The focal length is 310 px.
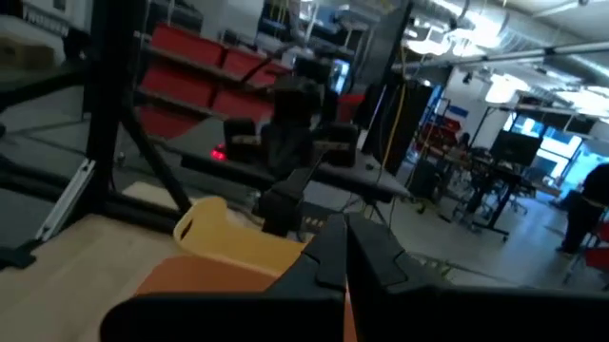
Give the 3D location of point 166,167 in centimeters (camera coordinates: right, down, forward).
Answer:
(-26.7, -1.1, 58.6)

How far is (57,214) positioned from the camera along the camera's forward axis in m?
0.518

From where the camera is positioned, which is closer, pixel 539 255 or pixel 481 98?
pixel 539 255

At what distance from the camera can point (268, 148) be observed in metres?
0.402

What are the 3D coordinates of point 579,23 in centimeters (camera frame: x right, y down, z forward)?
(328.1, -181.1, 369.0)

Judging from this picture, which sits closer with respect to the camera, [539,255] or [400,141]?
[400,141]

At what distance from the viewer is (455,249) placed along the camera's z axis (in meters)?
3.433

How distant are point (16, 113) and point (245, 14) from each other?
2.788m

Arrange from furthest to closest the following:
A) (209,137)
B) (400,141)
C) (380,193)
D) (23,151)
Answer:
(400,141) → (23,151) → (209,137) → (380,193)

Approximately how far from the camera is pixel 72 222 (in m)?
0.554

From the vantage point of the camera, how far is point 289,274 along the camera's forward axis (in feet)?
0.211

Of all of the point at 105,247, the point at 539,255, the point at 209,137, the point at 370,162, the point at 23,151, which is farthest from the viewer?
the point at 539,255

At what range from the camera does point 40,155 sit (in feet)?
7.127

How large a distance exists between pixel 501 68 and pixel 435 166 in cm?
192.1

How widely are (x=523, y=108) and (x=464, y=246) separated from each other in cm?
277.8

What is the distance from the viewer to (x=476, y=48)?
468.6 centimetres

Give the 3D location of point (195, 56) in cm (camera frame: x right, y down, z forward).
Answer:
(-84.3, -88.2, 231.5)

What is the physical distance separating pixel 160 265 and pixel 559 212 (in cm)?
620.8

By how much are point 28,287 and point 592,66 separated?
18.977 feet

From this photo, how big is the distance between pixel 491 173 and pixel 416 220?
4.455 ft

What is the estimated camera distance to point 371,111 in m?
0.961

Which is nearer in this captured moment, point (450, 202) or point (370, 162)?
point (370, 162)

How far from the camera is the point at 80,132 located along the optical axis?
109.17 inches
